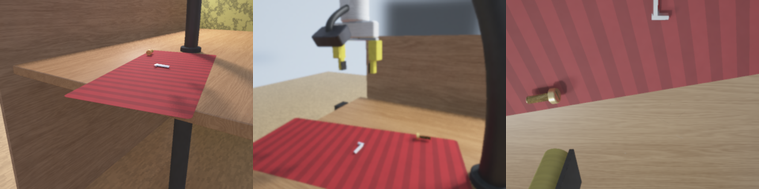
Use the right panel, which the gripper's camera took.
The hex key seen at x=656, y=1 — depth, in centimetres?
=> 29.0
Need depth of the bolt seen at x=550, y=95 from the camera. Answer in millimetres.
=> 362
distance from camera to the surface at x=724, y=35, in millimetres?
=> 317
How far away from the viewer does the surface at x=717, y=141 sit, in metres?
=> 0.422
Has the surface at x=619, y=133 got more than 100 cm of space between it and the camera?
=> no
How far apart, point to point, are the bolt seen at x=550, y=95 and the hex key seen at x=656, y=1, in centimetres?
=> 19.6
